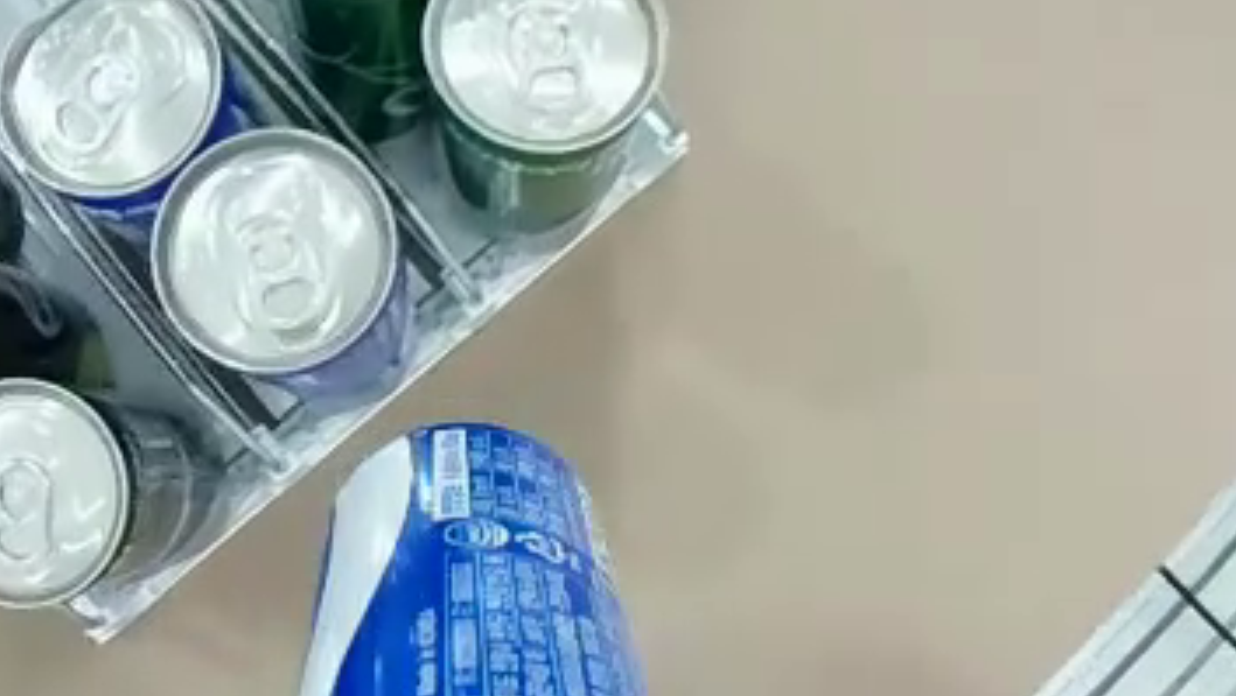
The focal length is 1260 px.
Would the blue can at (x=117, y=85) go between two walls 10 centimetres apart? Yes.
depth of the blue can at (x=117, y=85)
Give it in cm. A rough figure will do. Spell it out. Twenty-six centimetres.
